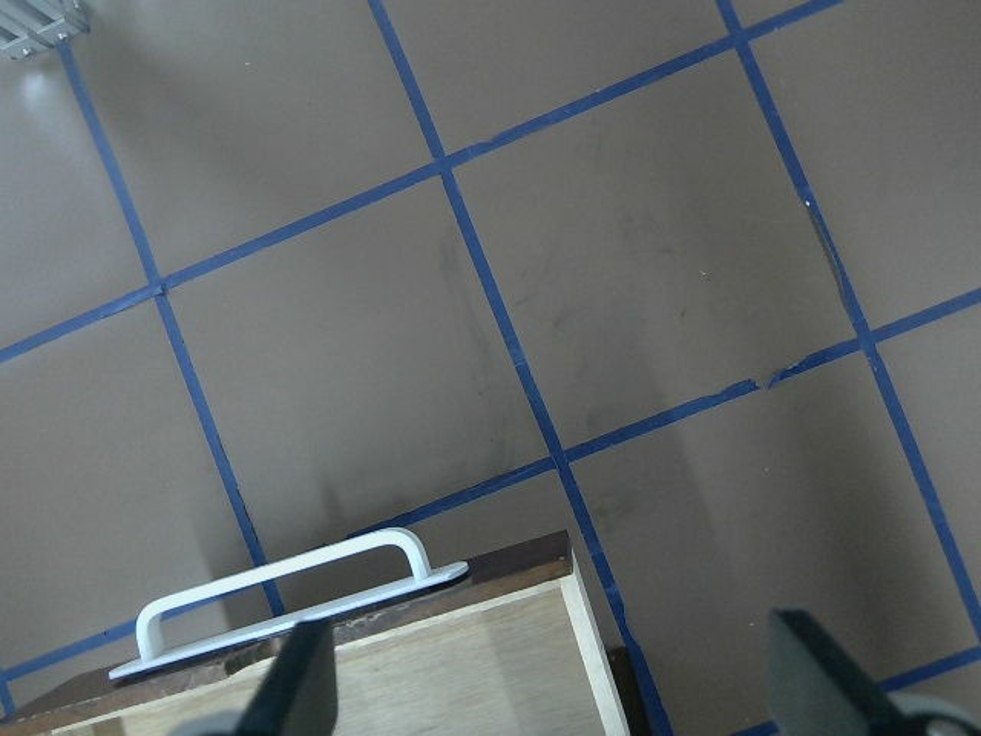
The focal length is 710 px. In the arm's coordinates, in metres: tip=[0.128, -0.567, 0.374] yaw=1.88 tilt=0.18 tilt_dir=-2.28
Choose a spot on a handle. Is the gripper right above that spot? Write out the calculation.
Handle: pixel (387, 537)
Going straight down, the gripper lands at: (558, 472)
Gap right in the picture ≈ -0.092 m
Gap up in the picture ≈ -0.019 m
Picture right, in the arm's axes = (cos(yaw), sin(yaw)) = (cos(1.88), sin(1.88)) = (-0.304, 0.953)
Picture up, in the arm's axes = (-sin(yaw), cos(yaw)) = (-0.953, -0.304)
Move = gap right * picture right + gap up * picture up = -0.092 * (-0.304, 0.953) + (-0.019) * (-0.953, -0.304) = (0.046, -0.082) m
Goal = tip + move = (0.128, -0.567) + (0.046, -0.082) = (0.174, -0.649) m
Length of the move = sqrt(0.046^2 + (-0.082)^2) = 0.094 m
Lined up (within 0.02 m)? 0.094 >= 0.02, so no
